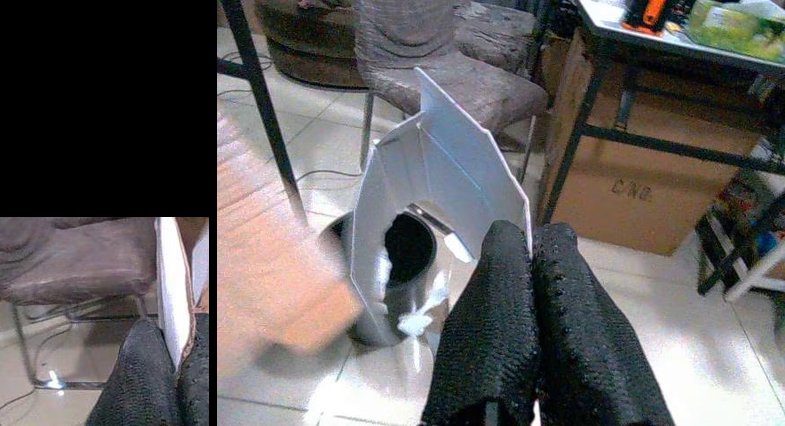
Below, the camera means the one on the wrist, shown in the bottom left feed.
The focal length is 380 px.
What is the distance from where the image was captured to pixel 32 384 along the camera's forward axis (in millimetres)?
1340

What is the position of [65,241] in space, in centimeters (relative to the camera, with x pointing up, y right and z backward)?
(25.8, -12.6, -123.9)

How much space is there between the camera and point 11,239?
1.15 m

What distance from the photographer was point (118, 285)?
0.98m

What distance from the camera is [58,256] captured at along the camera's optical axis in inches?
45.80

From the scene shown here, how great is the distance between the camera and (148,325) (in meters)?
0.09

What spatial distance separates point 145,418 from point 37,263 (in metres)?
1.13

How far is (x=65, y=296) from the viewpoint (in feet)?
3.42

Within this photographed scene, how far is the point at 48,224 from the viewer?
132.2 cm

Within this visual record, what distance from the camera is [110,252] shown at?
108.0 cm

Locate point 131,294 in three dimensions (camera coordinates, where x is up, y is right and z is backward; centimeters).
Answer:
(7.0, 7.0, -98.1)

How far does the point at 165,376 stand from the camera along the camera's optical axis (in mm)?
68

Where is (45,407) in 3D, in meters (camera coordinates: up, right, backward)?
(-0.276, -0.188, -1.259)
